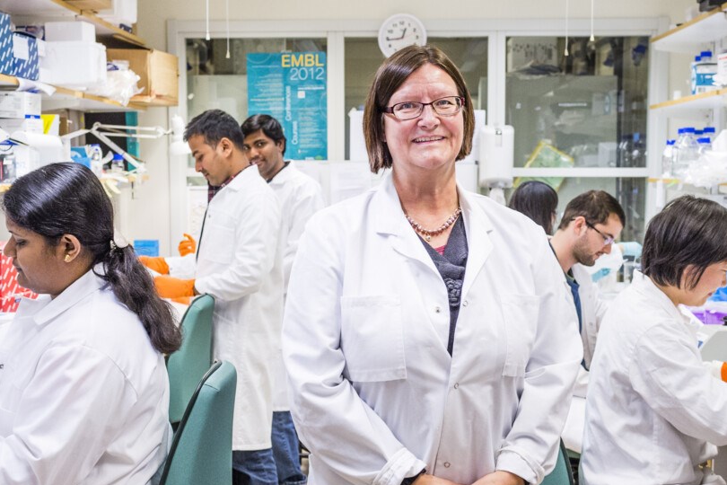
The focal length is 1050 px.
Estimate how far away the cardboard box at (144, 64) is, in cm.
516.6
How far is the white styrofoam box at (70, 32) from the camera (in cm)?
410.2
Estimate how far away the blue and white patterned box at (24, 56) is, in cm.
379.9
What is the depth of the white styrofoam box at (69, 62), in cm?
408.6
